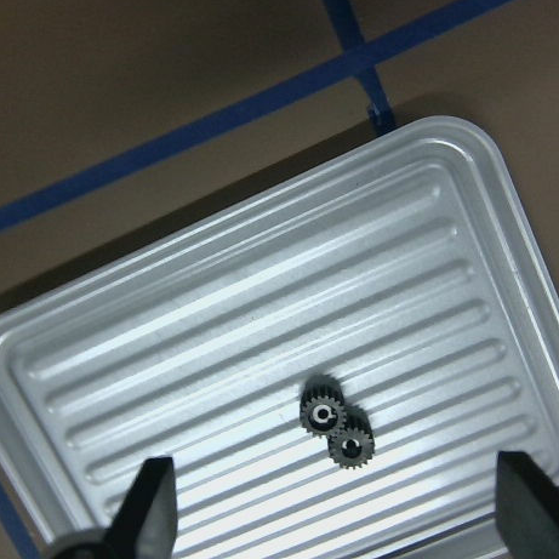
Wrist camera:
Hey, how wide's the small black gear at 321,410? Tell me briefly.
Looks like 0.8 inches.
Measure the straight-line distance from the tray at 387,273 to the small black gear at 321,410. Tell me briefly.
approx 2.7 inches
